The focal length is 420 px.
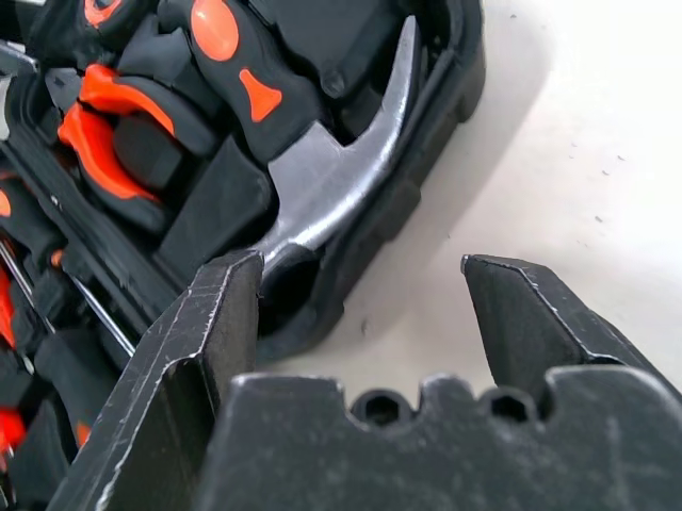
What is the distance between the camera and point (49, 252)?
18.5cm

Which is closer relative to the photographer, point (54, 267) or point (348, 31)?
point (348, 31)

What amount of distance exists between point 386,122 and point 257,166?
0.047 m

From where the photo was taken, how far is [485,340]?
104 mm

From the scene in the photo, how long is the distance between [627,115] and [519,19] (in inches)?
1.81

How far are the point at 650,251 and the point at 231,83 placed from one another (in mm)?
136

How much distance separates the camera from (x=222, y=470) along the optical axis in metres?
0.046

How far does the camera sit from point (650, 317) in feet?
0.347

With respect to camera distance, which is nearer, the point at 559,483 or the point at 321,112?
the point at 559,483

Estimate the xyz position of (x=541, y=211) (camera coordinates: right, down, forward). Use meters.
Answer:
(0.059, -0.012, 0.123)

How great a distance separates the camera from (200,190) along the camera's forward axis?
0.497 feet

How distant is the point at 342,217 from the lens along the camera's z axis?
0.119m

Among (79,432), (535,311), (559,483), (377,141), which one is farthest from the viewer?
(79,432)

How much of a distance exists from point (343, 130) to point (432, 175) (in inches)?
1.27

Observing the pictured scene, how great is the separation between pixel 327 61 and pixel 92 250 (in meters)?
0.123

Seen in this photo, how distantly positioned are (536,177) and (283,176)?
0.076 meters

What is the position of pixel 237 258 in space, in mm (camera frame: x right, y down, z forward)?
(-24, 1, 100)

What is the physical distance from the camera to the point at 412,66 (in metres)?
0.115

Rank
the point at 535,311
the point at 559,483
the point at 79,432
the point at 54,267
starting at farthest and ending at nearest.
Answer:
1. the point at 54,267
2. the point at 79,432
3. the point at 535,311
4. the point at 559,483

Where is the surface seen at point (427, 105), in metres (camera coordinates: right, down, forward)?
(0.024, -0.039, 0.114)

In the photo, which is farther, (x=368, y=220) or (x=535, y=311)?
(x=368, y=220)

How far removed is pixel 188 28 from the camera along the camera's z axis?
16.4 centimetres

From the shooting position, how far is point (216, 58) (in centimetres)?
14.8
